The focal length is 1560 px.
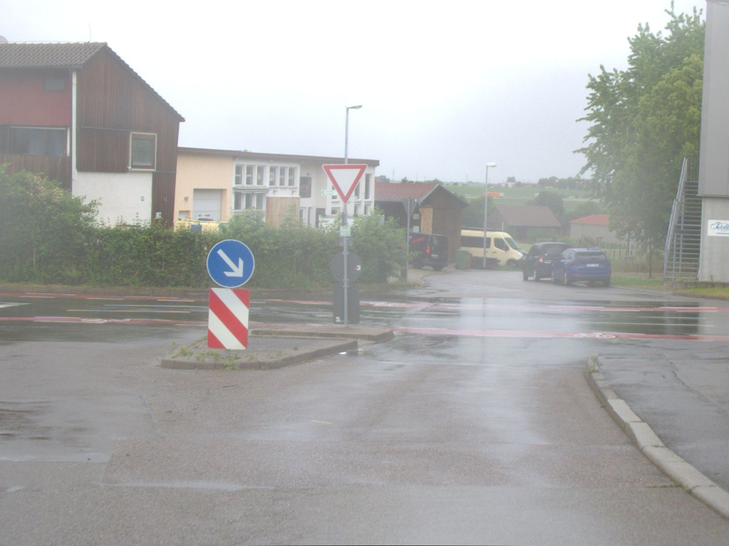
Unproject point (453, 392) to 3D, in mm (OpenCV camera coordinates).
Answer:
(903, 1215, 15942)

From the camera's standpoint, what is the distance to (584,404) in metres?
15.0

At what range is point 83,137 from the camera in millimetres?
57773

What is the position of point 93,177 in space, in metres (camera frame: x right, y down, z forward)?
(-9.79, -3.44, 56.51)

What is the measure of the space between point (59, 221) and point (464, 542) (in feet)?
135

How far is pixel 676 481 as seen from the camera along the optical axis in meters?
10.5

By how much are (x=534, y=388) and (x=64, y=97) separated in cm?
4354

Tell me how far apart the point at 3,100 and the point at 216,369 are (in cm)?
4194

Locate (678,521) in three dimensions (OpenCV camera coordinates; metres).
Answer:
(1.77, 1.40, 8.81)

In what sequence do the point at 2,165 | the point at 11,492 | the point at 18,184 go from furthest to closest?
1. the point at 2,165
2. the point at 18,184
3. the point at 11,492

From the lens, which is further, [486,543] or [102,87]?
[102,87]

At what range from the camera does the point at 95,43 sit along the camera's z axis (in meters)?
57.4

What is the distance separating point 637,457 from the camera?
1153cm

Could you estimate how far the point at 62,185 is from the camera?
1908 inches

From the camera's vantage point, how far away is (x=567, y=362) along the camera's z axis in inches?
838

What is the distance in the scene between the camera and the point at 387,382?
674 inches

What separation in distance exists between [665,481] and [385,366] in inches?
357

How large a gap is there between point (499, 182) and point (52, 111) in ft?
107

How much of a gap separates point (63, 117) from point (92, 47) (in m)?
2.82

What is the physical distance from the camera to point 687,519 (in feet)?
29.3

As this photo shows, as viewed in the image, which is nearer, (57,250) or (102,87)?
(57,250)

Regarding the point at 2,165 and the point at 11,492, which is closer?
the point at 11,492

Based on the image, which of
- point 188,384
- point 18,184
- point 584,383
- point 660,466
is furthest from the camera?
point 18,184
